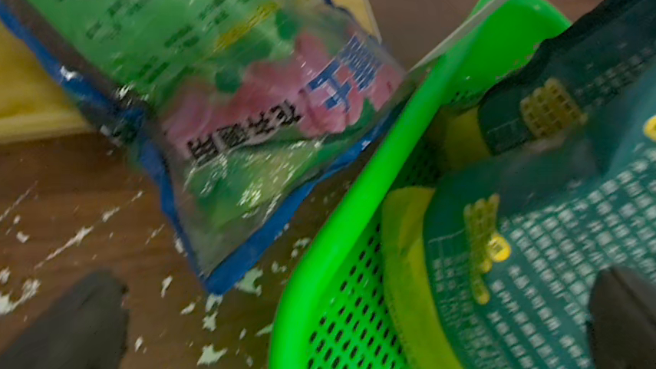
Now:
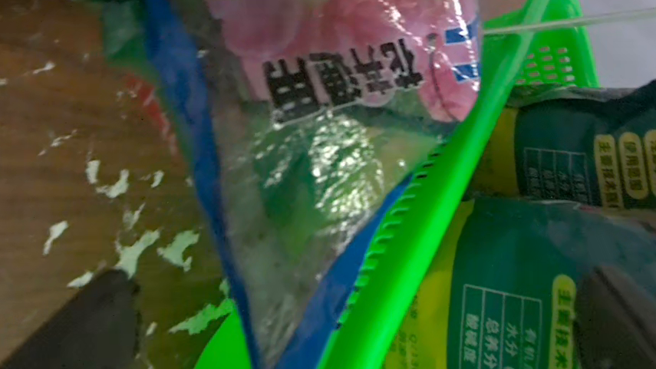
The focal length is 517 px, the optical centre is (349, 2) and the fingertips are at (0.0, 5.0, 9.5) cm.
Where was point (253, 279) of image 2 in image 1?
[196, 245]
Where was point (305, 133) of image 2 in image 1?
[215, 168]
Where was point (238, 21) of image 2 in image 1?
[175, 127]
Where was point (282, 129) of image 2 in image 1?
[200, 169]
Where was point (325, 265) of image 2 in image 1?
[251, 230]
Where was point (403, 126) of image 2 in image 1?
[284, 146]
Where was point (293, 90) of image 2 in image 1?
[204, 149]
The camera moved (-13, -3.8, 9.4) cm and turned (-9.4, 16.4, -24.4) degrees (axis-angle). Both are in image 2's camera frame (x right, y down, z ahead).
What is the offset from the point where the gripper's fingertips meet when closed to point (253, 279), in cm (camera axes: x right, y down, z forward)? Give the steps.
In image 1: (196, 245)
Lens distortion: small
Without the rotation = (196, 245) rotated by (9.4, -16.4, 24.4) degrees = (-51, 55)
Disparity in x = -51 - 253 = -304 px
Pixels from centre = -51 - 349 = -400 px
Depth = (focal length · move right - pixels from centre · move ahead) / disparity = (517 · (-13) - (-400) · 9.4) / (-304) = (-6721 - (-3760)) / (-304) = -2961 / (-304) = 9.7 cm
Right of the camera ≈ -1.8 cm
Down from the camera ≈ 4.9 cm
From the fingertips = (right, down, depth) - fingertips = (-1.8, 4.9, 9.7) - (0.0, 5.0, 9.5) = (-1.8, -0.1, 0.2) cm
Is that point where the fingertips would close? yes
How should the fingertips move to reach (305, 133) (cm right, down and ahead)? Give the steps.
In image 1: (215, 168)
Lens distortion: small
Without the rotation = (215, 168) rotated by (9.4, -16.4, 24.4) degrees = (3, -13)
Disparity in x = 3 - 305 = -302 px
Pixels from centre = 3 - 349 = -346 px
Depth = (focal length · move right - pixels from centre · move ahead) / disparity = (517 · (-13) - (-346) · 9.4) / (-302) = (-6721 - (-3252.4)) / (-302) = -3468.6 / (-302) = 11.5 cm
Right of the camera ≈ -1.0 cm
Down from the camera ≈ 2.7 cm
From the fingertips = (right, down, depth) - fingertips = (-1.0, 2.7, 11.5) - (0.0, 5.0, 9.5) = (-1.0, -2.3, 2.0) cm
Is that point where the fingertips would close? no
